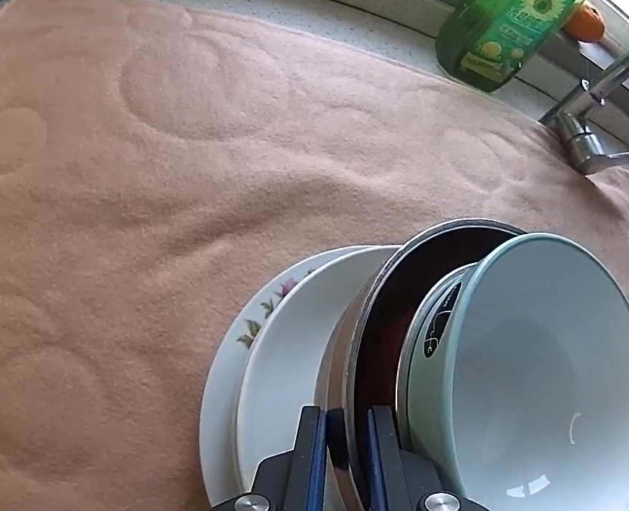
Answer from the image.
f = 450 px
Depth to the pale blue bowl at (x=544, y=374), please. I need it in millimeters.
roughly 153 mm

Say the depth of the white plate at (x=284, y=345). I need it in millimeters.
roughly 180 mm

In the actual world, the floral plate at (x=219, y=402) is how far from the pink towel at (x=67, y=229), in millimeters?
roughly 126 mm

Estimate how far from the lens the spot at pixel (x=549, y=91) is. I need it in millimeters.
roughly 549 mm

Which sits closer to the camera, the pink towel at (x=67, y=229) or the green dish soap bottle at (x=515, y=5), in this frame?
the pink towel

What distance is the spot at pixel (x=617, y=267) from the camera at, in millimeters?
roughly 376 mm

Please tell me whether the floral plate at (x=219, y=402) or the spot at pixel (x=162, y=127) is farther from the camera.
the spot at pixel (x=162, y=127)

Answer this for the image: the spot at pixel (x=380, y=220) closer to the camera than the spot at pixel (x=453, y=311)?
no

